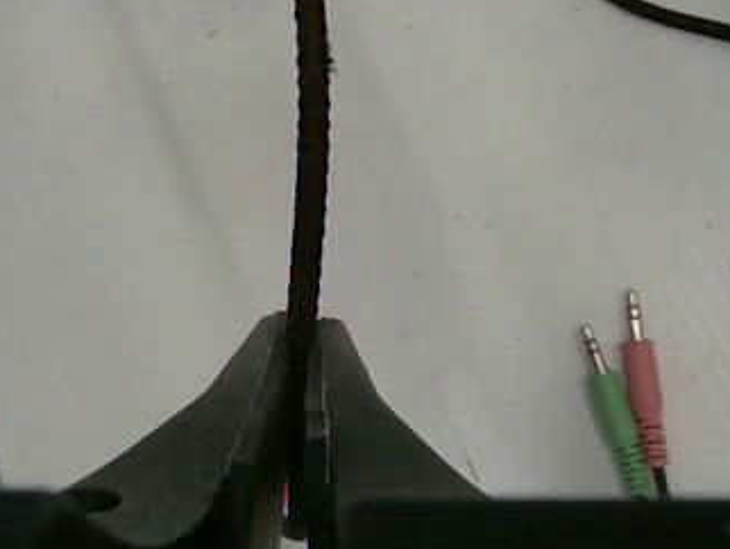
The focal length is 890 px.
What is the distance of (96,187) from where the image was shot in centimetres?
31.6

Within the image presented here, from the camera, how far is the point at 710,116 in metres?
0.26

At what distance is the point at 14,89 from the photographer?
1.092 ft

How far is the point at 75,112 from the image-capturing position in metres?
0.32

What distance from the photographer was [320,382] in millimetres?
113

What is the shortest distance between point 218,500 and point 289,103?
0.23 m

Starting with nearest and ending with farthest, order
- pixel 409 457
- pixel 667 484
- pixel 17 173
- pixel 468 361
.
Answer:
pixel 409 457 < pixel 667 484 < pixel 468 361 < pixel 17 173

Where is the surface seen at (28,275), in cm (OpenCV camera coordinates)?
(-12.3, 0.0, 32.0)

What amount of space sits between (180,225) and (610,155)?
143 millimetres

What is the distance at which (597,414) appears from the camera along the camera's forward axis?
0.26m

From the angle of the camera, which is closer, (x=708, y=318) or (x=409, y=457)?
(x=409, y=457)

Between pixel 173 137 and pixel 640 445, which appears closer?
pixel 640 445

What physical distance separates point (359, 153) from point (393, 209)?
23 millimetres

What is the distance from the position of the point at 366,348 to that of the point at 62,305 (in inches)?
4.51

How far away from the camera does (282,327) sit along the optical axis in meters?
0.14

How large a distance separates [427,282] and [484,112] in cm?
5.6

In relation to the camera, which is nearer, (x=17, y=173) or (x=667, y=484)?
(x=667, y=484)

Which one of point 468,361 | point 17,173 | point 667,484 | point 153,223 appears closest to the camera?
point 667,484

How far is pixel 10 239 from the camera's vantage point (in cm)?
32.4

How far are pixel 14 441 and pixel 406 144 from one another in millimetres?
173

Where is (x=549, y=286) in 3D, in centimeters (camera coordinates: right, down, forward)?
(5.4, 0.3, 26.3)

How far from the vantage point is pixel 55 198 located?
0.32m

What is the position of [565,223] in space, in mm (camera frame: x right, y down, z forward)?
(59, -15, 264)
